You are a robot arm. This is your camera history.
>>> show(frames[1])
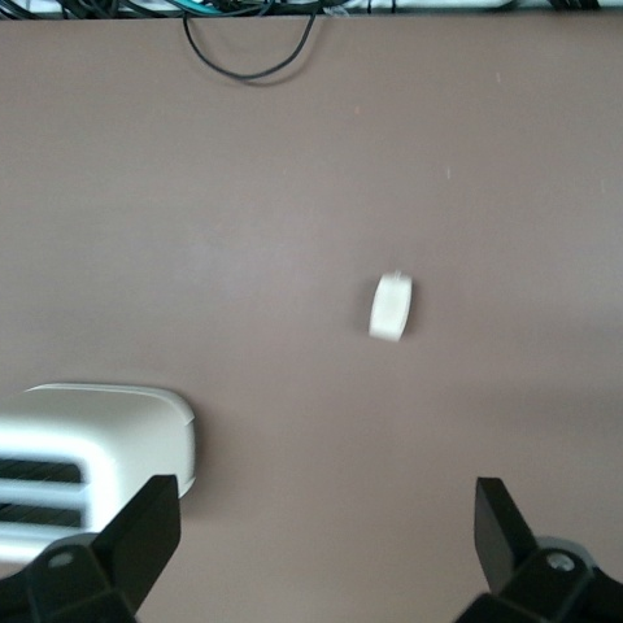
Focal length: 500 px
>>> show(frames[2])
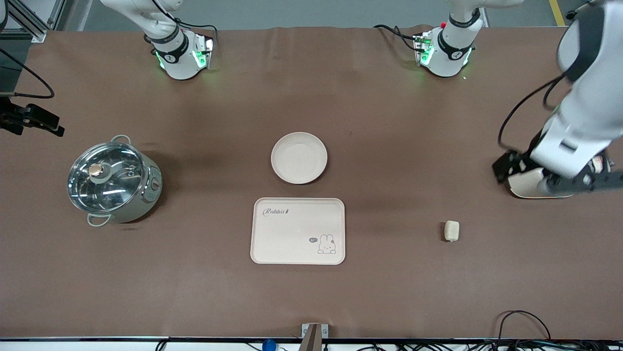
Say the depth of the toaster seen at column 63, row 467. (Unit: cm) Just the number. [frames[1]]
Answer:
46.1
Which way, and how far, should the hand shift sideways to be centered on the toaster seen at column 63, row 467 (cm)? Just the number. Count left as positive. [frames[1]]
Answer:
26.3
